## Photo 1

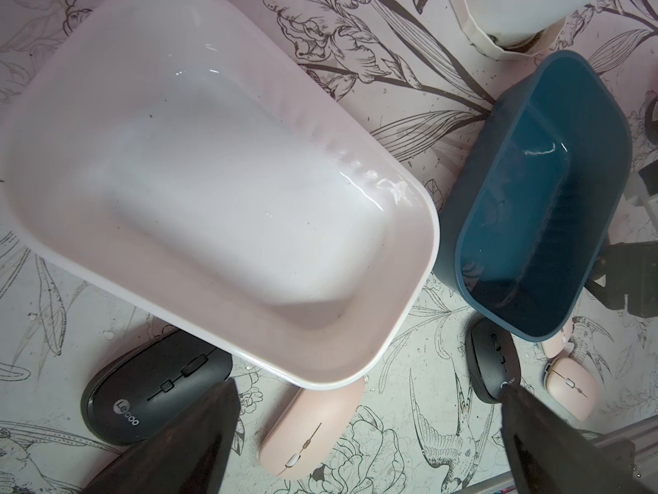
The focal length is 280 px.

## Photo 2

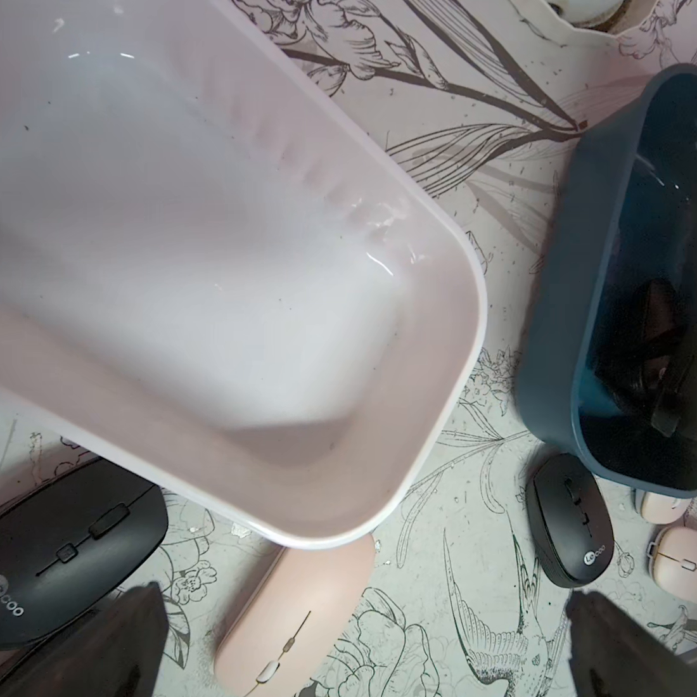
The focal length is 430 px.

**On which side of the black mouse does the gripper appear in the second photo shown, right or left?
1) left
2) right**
1)

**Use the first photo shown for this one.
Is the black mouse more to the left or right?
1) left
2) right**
2)

